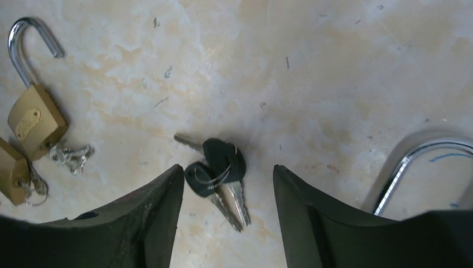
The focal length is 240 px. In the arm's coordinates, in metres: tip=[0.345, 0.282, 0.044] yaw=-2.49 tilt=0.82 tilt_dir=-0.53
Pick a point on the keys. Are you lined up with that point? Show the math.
Keys: at (219, 163)
Spot straight below the gripper: (238, 163)
Gap right in the picture ≈ -0.011 m
Gap up in the picture ≈ 0.000 m
Picture right, in the arm's axes = (cos(yaw), sin(yaw)) = (cos(-2.49), sin(-2.49)) = (-0.795, -0.606)
Picture up, in the arm's axes = (-sin(yaw), cos(yaw)) = (0.606, -0.795)
Move = gap right * picture right + gap up * picture up = -0.011 * (-0.795, -0.606) + 0.000 * (0.606, -0.795) = (0.009, 0.007) m
Goal = tip + move = (0.345, 0.282) + (0.009, 0.007) = (0.354, 0.289) m
Length of the move = sqrt(0.009^2 + 0.007^2) = 0.011 m
Lined up (within 0.02 m)? 0.011 < 0.02, so yes
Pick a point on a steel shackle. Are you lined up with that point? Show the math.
Steel shackle: at (17, 56)
Spot straight below the gripper: (238, 163)
Gap right in the picture ≈ -0.238 m
Gap up in the picture ≈ 0.086 m
Picture right, in the arm's axes = (cos(yaw), sin(yaw)) = (cos(-2.49), sin(-2.49)) = (-0.795, -0.606)
Picture up, in the arm's axes = (-sin(yaw), cos(yaw)) = (0.606, -0.795)
Move = gap right * picture right + gap up * picture up = -0.238 * (-0.795, -0.606) + 0.086 * (0.606, -0.795) = (0.241, 0.076) m
Goal = tip + move = (0.345, 0.282) + (0.241, 0.076) = (0.586, 0.358) m
Length of the move = sqrt(0.241^2 + 0.076^2) = 0.253 m
Lined up (within 0.02 m)? 0.253 >= 0.02, so no
